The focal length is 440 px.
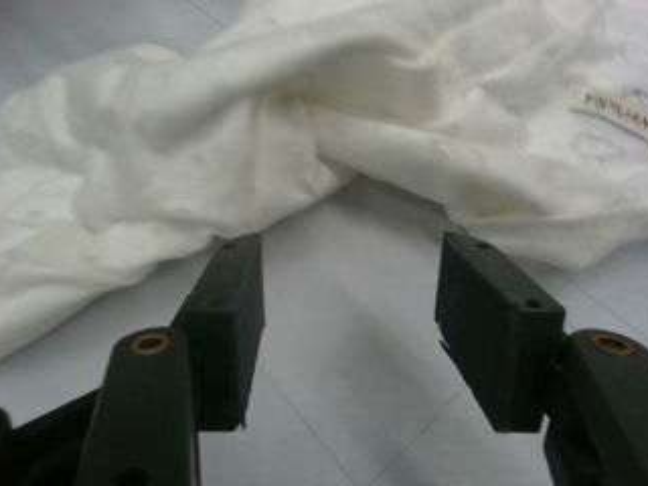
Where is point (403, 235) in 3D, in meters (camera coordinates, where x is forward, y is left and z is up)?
(0.156, -0.028, 0.002)

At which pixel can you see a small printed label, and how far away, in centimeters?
(628, 122), 17.9 centimeters

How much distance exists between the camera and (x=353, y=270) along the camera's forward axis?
14.9cm

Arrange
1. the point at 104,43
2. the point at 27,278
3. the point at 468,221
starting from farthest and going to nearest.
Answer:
1. the point at 104,43
2. the point at 468,221
3. the point at 27,278

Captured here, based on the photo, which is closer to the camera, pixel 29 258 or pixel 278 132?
pixel 29 258

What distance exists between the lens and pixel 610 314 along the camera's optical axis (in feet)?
0.454

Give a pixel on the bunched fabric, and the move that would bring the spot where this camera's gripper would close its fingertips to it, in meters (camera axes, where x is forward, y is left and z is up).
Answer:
[187,160], offset (0.007, 0.043, 0.031)

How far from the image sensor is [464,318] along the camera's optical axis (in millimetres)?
85

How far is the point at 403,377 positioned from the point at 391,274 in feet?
0.113

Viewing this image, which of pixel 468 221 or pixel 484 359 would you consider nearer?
pixel 484 359

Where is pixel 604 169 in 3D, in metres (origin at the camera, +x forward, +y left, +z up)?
(0.166, -0.104, 0.027)

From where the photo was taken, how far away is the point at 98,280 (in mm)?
115

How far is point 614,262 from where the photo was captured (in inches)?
5.82

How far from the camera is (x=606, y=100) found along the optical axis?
18.5 cm

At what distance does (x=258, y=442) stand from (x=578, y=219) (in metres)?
0.117

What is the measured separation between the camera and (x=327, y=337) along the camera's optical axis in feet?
0.451

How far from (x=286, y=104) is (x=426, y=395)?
3.85 inches

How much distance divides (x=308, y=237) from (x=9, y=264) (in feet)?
0.294

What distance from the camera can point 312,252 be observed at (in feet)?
0.504
